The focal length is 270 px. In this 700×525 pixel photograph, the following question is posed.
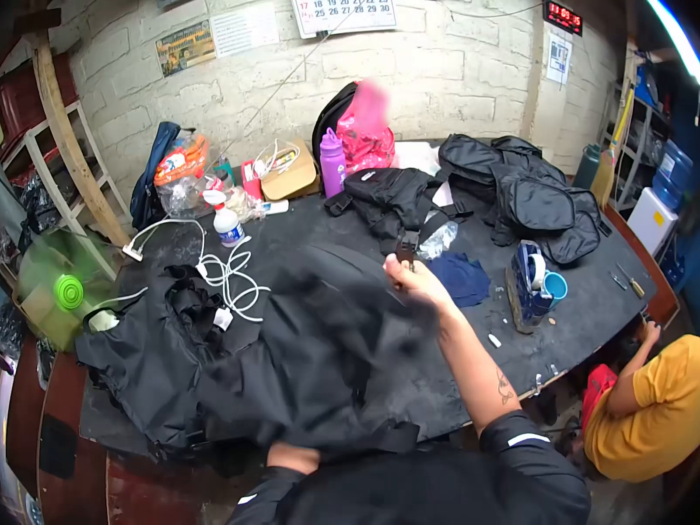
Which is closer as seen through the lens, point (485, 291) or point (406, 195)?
point (485, 291)

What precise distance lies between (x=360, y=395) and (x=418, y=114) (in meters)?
1.29

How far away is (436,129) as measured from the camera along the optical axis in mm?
1232

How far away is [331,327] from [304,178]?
663mm

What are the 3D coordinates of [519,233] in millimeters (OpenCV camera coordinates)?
(531, -91, 721)

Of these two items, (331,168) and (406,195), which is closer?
(406,195)

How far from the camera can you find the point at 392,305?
0.983 ft

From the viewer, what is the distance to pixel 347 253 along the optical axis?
36.5 centimetres

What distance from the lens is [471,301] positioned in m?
0.61

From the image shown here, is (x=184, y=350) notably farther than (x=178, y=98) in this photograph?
No

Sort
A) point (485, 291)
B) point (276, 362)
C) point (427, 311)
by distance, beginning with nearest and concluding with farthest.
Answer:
point (427, 311), point (276, 362), point (485, 291)

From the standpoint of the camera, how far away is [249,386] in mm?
312

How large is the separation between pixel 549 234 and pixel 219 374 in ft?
2.99

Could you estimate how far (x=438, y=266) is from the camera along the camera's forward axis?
687 mm

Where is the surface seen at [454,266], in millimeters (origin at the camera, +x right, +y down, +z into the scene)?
(280, 10, 682)

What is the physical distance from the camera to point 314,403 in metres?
0.30

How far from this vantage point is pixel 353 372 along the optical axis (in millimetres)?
336

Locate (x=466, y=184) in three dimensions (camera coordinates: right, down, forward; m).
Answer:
(0.419, -0.277, 0.870)

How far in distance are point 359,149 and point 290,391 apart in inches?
29.86

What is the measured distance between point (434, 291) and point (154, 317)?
43.8 centimetres

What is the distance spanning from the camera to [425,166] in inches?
35.33

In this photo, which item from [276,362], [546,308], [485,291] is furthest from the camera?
[485,291]

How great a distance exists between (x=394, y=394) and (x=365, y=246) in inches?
16.21
